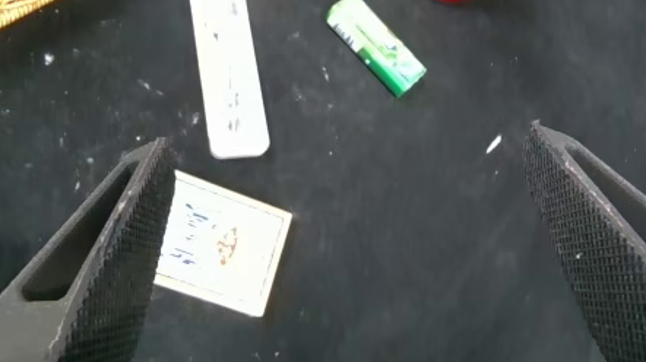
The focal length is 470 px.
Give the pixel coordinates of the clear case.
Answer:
[228, 63]

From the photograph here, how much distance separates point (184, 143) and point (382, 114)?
14.4cm

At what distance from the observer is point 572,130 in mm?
418

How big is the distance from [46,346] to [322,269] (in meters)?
0.236

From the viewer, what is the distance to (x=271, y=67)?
1.058ft

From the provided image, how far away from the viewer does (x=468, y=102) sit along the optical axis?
382mm

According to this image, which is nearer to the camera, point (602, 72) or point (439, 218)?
point (439, 218)

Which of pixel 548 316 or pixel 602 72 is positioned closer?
pixel 548 316

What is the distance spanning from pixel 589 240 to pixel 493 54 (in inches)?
13.73

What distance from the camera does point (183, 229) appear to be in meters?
0.256

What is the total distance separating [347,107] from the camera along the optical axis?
0.338 m

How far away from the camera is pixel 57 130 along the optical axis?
25.9cm

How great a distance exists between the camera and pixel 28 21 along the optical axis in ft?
0.880

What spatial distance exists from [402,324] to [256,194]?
12.5 centimetres

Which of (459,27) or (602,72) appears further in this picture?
(602,72)

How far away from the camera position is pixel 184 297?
0.262 m

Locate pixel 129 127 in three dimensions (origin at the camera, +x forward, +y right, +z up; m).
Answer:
(0.275, -0.115, 0.032)

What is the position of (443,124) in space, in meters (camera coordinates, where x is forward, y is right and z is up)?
(0.367, 0.093, 0.044)

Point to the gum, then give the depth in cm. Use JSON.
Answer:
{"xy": [379, 44], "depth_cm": 34.2}

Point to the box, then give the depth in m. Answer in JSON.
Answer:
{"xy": [222, 241], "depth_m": 0.262}
